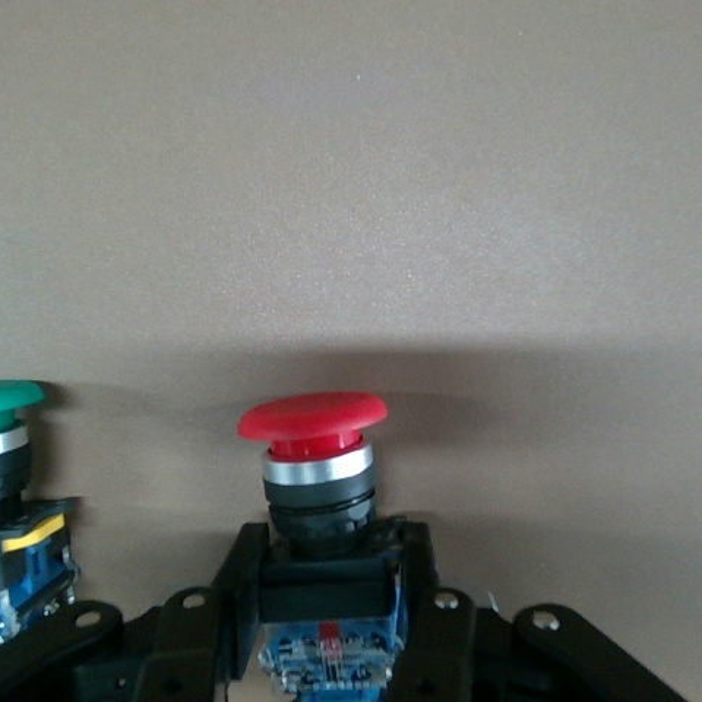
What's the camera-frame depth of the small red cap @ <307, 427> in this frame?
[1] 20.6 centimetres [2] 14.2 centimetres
[2]
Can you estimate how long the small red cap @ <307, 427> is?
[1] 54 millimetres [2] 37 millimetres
[2]
